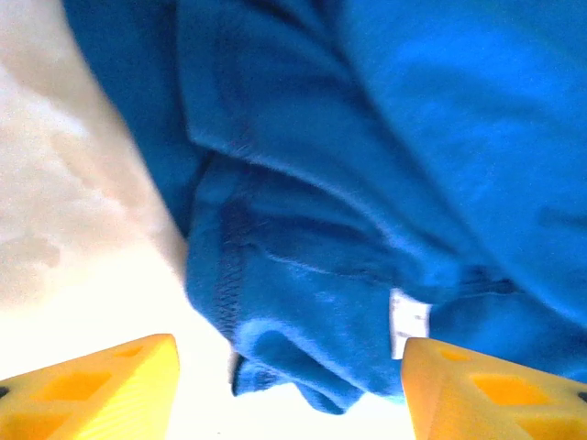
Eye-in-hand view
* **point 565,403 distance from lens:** 6.1 cm
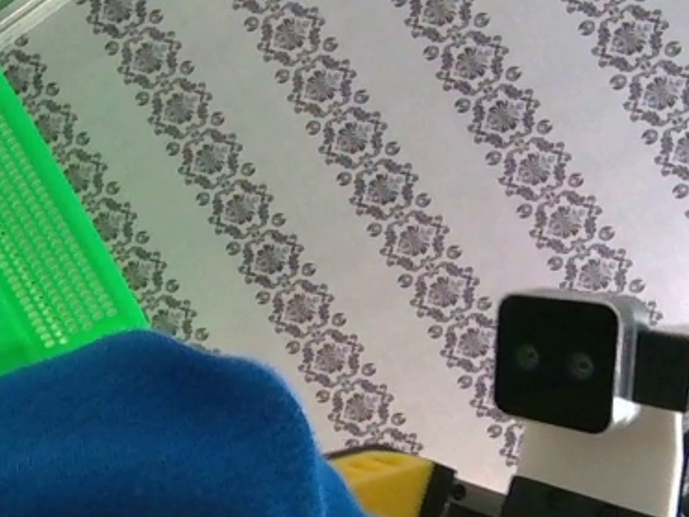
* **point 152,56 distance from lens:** 74.5 cm
